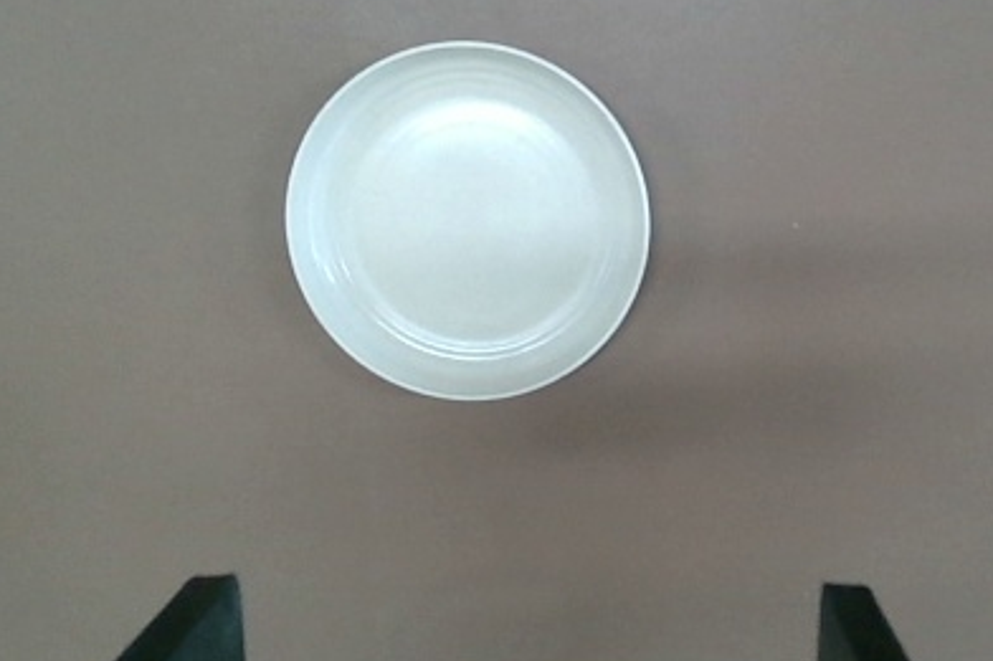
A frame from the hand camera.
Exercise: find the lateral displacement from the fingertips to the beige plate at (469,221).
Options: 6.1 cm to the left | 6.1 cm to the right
6.1 cm to the left
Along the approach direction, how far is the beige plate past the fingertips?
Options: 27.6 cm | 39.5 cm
39.5 cm
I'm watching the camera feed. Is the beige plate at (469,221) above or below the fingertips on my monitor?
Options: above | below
above
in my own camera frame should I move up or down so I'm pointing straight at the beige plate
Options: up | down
up
